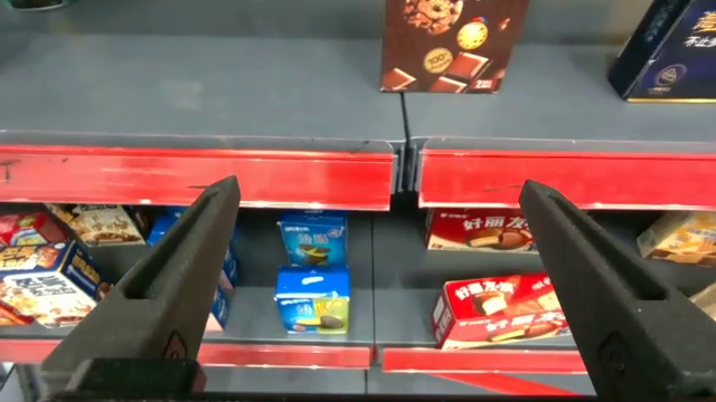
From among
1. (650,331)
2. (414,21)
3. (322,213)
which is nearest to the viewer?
(650,331)

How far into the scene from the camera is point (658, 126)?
0.26m

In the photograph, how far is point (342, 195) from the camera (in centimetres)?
26.1

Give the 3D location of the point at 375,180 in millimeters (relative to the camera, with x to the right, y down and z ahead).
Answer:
(14, -14, 255)

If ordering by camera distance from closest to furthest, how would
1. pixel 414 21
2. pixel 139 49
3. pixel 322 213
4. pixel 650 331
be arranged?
pixel 650 331
pixel 414 21
pixel 139 49
pixel 322 213

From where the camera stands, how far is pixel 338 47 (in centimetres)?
32.9

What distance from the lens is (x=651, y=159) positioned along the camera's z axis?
242 mm

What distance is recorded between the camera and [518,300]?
501 millimetres

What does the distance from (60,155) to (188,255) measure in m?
0.23

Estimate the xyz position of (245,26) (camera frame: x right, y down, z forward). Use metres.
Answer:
(-0.106, -0.169, 0.355)

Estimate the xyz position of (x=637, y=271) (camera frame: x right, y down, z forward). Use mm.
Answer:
(65, 17, 83)

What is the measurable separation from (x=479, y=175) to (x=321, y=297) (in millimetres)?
308

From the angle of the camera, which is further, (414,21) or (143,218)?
(143,218)

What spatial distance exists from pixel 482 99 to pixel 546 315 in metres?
0.37

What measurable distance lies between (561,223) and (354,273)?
0.57 metres

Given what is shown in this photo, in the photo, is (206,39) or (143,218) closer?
(206,39)

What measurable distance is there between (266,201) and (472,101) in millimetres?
170

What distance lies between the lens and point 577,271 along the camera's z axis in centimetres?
9.2

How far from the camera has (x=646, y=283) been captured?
8.1 cm

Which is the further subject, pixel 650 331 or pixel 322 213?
pixel 322 213

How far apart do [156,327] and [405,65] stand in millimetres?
243

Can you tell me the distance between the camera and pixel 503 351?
1.863 ft

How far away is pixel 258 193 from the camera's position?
26.2 centimetres
